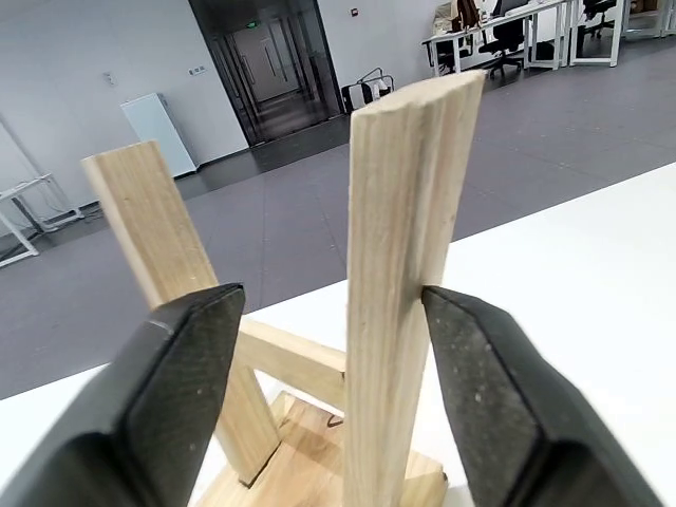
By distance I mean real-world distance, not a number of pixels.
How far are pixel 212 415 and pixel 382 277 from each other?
0.183ft

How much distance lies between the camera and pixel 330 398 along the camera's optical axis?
0.139m

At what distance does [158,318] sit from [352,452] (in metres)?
0.100

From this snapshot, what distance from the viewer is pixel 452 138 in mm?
86

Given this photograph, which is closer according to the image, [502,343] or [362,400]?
[502,343]

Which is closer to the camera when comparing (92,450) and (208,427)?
(92,450)

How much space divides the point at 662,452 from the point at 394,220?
0.230 m

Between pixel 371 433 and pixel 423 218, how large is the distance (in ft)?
0.278

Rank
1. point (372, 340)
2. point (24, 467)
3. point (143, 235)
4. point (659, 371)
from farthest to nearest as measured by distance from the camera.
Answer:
point (659, 371), point (143, 235), point (372, 340), point (24, 467)

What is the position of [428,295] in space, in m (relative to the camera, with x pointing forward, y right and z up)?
(0.093, 0.027, -0.007)

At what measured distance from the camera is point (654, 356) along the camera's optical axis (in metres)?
0.225

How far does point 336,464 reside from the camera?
0.218 m

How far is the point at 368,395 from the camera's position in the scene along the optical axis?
11.4cm

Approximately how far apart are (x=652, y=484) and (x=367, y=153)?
0.781 feet

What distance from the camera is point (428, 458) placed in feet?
0.674

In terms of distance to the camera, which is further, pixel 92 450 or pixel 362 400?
pixel 362 400

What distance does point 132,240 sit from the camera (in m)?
0.131

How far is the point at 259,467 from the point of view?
0.222 meters

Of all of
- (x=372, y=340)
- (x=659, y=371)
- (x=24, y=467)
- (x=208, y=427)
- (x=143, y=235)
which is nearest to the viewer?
(x=24, y=467)

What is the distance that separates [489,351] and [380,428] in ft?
0.237

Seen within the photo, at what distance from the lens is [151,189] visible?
0.134 metres

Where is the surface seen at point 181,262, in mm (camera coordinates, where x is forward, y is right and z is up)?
(146, -71, 4)

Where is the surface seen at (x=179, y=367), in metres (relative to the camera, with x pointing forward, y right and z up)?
(0.064, -0.032, -0.019)
